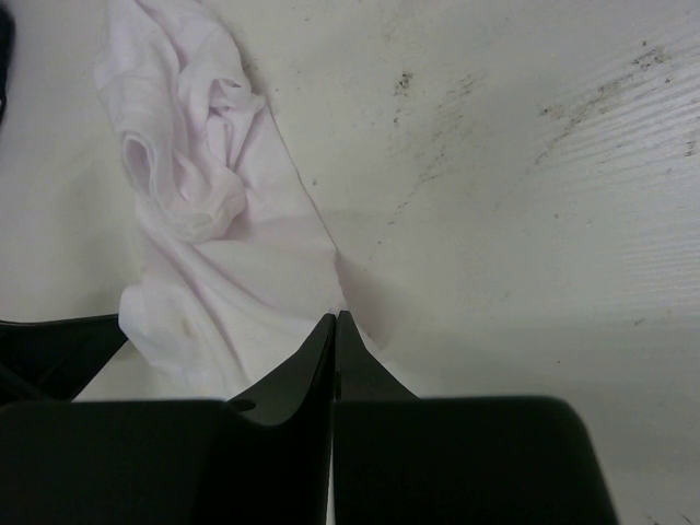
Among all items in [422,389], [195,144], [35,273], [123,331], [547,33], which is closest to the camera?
[547,33]

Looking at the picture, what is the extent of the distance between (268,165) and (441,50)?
0.116 m

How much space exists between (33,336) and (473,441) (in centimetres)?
35.4

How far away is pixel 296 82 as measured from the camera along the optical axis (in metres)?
0.242

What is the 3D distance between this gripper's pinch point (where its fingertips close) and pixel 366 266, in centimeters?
7.5

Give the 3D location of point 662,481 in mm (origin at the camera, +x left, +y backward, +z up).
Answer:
(-109, -150, -76)

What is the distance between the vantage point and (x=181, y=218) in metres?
0.264

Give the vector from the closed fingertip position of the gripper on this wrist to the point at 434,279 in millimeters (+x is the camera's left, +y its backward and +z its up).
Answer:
(-43, -49, 13)

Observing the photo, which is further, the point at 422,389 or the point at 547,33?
the point at 422,389

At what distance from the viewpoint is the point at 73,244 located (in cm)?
43.6

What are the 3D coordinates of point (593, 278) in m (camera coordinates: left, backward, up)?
(-0.090, -0.160, -0.004)

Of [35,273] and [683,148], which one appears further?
[35,273]

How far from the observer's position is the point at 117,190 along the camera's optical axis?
373 millimetres

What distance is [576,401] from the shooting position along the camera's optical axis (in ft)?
0.542

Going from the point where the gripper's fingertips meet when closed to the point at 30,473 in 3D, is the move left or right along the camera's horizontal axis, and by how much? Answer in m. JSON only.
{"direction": "left", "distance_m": 0.018}

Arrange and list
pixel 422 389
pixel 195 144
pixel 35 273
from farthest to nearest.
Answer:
pixel 35 273, pixel 195 144, pixel 422 389

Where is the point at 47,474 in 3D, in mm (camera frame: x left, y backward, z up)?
(22, -31, -15)

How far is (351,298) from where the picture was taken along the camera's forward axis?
0.745ft

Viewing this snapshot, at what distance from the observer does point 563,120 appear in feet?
0.534

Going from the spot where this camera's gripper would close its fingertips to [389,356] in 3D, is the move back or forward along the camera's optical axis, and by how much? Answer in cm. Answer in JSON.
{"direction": "forward", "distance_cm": 6.6}

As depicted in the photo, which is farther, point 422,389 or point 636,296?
point 422,389

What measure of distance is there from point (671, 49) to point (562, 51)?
0.034 meters

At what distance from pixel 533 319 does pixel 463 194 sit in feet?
0.198

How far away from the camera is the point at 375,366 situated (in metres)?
0.096

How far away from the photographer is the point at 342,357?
0.103 metres

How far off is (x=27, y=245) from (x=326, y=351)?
564 mm

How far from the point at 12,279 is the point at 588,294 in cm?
66.5
